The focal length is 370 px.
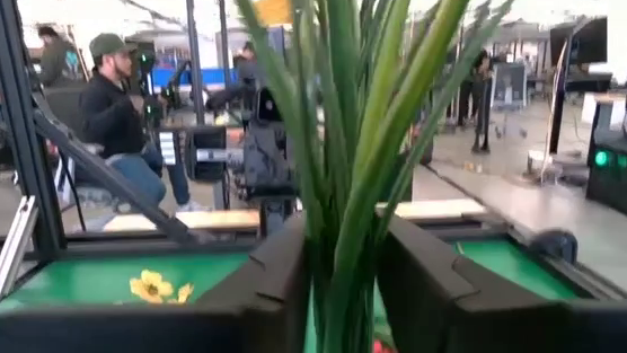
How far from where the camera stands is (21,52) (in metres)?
0.502

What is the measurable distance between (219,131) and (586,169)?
4.096 metres

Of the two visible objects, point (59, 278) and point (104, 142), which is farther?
point (104, 142)

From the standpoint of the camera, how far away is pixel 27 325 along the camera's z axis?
1.32 inches

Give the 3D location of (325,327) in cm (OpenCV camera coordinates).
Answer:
(0.3, 4.0, 9.9)

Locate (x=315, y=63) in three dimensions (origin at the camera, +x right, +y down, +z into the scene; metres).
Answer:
(0.000, -0.027, 0.087)

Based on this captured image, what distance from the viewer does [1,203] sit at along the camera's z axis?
344.5 cm

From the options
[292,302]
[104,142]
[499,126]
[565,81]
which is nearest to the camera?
[292,302]

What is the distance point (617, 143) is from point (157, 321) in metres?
3.905

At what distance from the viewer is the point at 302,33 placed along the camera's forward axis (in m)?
0.086

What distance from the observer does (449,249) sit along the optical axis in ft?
0.252

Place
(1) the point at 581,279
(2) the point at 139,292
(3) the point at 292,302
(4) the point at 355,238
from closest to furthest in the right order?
(3) the point at 292,302 < (4) the point at 355,238 < (2) the point at 139,292 < (1) the point at 581,279

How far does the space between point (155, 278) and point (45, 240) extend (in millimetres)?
368

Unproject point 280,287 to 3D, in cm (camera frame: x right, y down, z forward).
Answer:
(-0.6, 1.9, 6.2)

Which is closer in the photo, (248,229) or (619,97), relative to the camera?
(248,229)

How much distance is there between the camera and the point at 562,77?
350.2cm

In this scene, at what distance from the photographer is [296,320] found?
70 millimetres

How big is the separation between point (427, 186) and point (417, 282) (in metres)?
3.780

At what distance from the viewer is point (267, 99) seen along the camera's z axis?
413 millimetres

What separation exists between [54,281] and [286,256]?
58.6 centimetres

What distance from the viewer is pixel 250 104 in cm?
42.4

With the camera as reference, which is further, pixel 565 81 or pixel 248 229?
pixel 565 81

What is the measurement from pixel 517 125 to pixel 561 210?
1.908 meters
